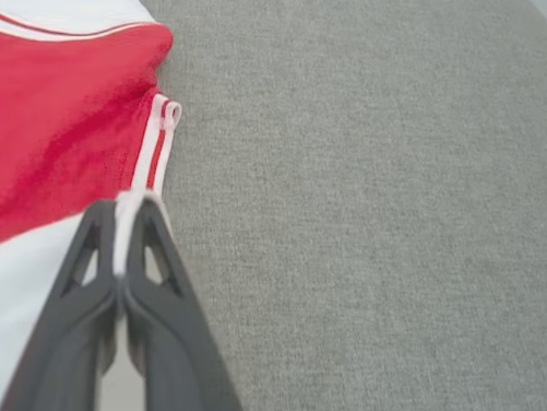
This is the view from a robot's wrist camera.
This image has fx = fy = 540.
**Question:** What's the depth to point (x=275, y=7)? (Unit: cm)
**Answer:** It's roughly 34.9 centimetres from the lens.

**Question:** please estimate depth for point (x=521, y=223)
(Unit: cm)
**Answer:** 31.6 centimetres.

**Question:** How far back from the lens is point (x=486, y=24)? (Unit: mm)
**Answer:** It's about 409 millimetres away.

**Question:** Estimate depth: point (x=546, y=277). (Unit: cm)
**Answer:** The depth is 30.3 centimetres.

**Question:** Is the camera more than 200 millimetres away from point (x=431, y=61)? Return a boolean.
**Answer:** True

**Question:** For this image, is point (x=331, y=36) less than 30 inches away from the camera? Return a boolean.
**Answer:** True

